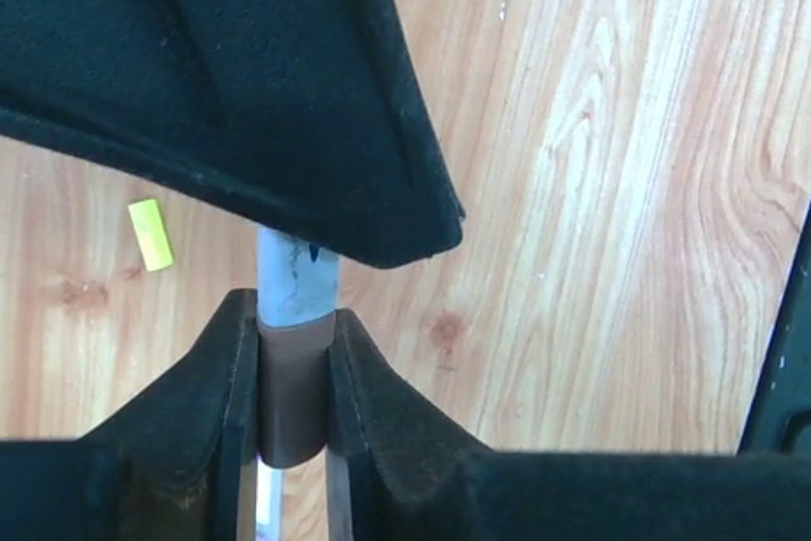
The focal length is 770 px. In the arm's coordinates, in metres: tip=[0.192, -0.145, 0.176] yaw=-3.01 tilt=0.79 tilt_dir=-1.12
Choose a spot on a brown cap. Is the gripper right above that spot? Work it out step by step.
Brown cap: at (292, 345)
Spot straight below the gripper: (425, 216)
Error right in the picture ≈ 0.011 m, after correcting for the viewing angle (in raw pixels, the point is left of the landing spot)
Error up in the picture ≈ 0.005 m, after correcting for the viewing angle (in raw pixels, the point is below the landing spot)
Picture right, in the arm's axes = (cos(yaw), sin(yaw)) = (cos(-3.01), sin(-3.01)) = (-0.991, -0.131)
Picture up, in the arm's axes = (-sin(yaw), cos(yaw)) = (0.131, -0.991)
Move = error right × picture right + error up × picture up = 0.011 × (-0.991, -0.131) + 0.005 × (0.131, -0.991) = (-0.010, -0.006) m
Target = tip + move = (0.192, -0.145) + (-0.010, -0.006) = (0.182, -0.151) m
Length of the move = √((-0.010)² + (-0.006)²) = 0.012 m
Lined up (within 0.02 m)? 0.012 < 0.02, so yes
